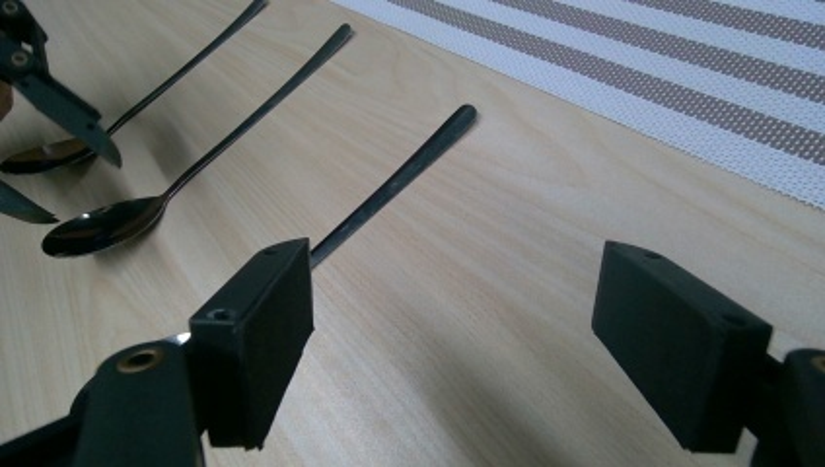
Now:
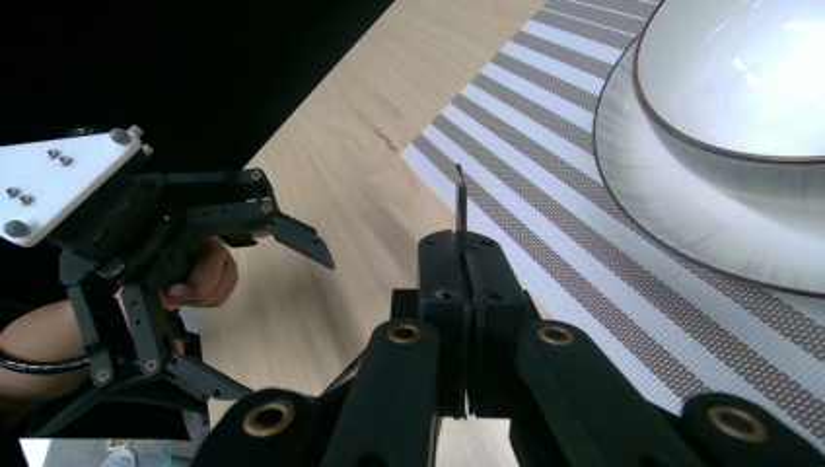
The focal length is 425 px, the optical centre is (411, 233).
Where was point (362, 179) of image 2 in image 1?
out of view
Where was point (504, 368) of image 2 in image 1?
on the gripper
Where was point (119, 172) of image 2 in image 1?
out of view
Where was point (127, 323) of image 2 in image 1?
out of view
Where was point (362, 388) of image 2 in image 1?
on the gripper
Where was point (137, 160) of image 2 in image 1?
out of view
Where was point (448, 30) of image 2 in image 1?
out of view
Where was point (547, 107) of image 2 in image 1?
out of view
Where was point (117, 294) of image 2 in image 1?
out of view
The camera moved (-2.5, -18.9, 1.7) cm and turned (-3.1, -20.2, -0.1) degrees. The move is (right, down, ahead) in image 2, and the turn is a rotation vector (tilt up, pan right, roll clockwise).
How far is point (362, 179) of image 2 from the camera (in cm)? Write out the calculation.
Match in image 1: out of view, so can't triangulate
Estimated depth: about 36.7 cm
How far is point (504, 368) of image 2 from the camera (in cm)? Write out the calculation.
Match in image 1: it moves with the camera, so can't triangulate
Estimated depth: about 7.9 cm
